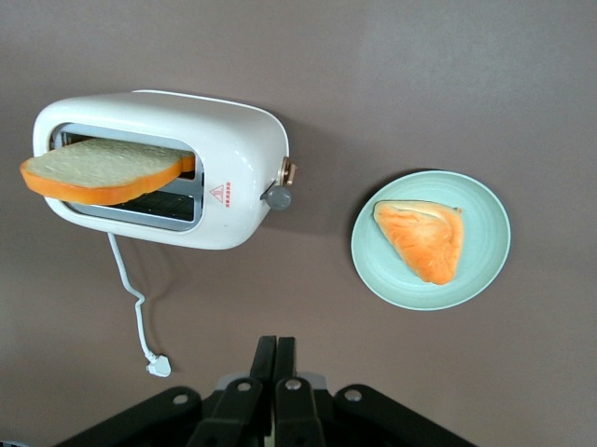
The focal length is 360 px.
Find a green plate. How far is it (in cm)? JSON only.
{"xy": [386, 275], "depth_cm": 50.5}
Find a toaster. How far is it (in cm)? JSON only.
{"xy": [212, 209], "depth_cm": 33.2}
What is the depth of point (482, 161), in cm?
43.8
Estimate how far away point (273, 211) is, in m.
0.499
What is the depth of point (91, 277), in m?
0.580
